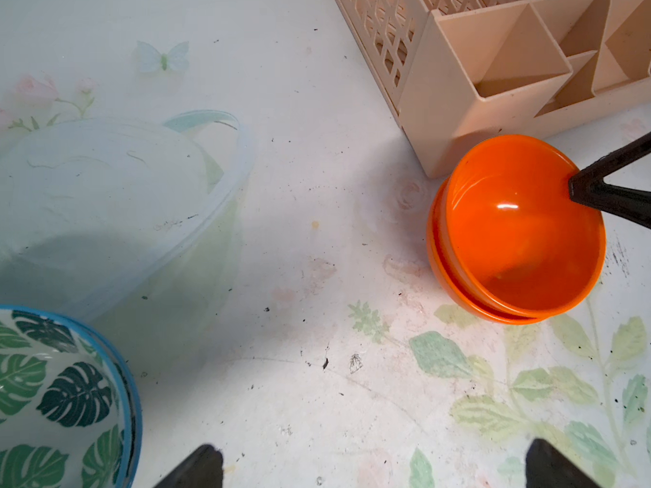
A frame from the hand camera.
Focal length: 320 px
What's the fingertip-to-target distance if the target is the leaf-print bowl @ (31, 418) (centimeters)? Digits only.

20.8

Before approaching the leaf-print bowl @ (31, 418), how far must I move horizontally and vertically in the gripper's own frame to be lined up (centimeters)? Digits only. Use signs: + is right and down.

(-18.8, 6.5)

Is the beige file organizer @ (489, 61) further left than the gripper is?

No.

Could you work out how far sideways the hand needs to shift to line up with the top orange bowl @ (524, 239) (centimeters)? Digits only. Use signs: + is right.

11.1

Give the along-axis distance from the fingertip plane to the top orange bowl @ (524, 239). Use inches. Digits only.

6.1

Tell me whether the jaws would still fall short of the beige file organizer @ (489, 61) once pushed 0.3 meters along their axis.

No.

